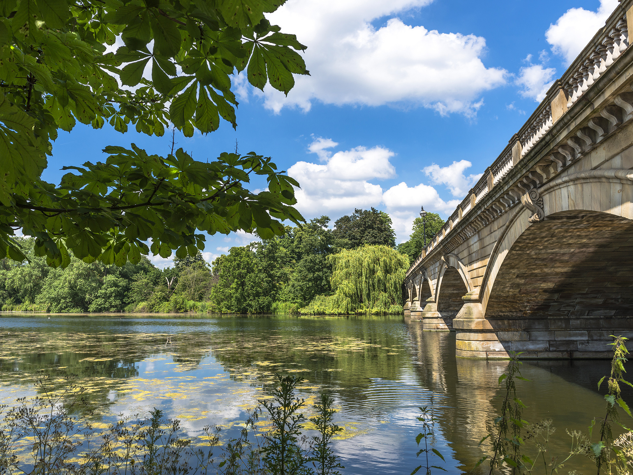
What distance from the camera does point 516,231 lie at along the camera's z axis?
35.0ft

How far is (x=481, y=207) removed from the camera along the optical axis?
13.1 m

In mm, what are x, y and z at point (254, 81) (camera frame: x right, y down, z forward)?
(-250, -627, 1708)

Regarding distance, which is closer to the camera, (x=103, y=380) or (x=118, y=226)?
(x=118, y=226)

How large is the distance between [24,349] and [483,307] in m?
16.1

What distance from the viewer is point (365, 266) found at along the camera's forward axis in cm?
4425

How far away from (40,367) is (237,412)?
7218 mm

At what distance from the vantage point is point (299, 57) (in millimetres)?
1651

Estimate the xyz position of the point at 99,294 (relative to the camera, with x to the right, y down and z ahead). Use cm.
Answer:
(-3322, 880, 6427)

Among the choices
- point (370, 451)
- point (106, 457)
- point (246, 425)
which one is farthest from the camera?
point (370, 451)

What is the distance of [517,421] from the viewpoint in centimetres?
286

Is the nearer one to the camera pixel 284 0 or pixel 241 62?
pixel 284 0

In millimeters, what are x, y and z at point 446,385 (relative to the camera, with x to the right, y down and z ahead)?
(2982, 3390, 9926)

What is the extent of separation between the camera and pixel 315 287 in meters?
59.4

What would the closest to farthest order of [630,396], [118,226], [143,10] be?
1. [143,10]
2. [118,226]
3. [630,396]

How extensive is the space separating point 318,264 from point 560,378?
166ft

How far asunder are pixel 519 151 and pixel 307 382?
7356 mm

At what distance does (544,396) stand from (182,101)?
9591 millimetres

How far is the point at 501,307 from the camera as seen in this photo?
44.3ft

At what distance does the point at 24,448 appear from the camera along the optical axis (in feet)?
16.8

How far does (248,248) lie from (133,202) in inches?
2610

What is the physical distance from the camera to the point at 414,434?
6412 millimetres

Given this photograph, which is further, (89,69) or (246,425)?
(246,425)
